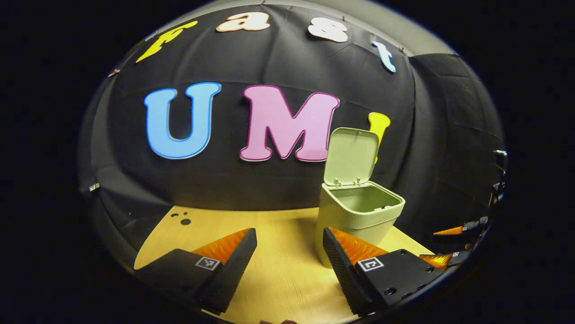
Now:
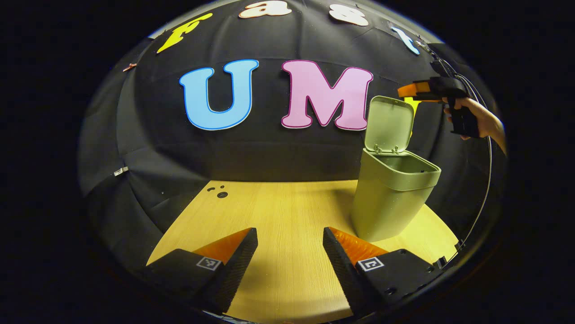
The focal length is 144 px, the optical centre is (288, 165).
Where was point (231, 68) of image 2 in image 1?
[192, 92]
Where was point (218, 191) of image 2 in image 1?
[182, 217]
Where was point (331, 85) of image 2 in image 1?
[293, 114]
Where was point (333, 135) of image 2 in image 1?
[294, 166]
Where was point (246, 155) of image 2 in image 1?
[206, 185]
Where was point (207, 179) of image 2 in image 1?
[170, 204]
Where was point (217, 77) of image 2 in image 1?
[178, 100]
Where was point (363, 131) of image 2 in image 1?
[324, 162]
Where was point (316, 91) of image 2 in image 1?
[276, 121]
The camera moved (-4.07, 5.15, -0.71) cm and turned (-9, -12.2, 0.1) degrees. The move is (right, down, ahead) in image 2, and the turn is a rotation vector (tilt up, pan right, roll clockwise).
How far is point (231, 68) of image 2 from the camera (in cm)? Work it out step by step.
In image 1: (192, 92)
Lens distortion: too large to triangulate
Depth ~ 35.9 cm
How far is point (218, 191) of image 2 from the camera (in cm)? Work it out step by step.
In image 1: (182, 217)
Lens distortion: too large to triangulate
Depth ~ 64.8 cm
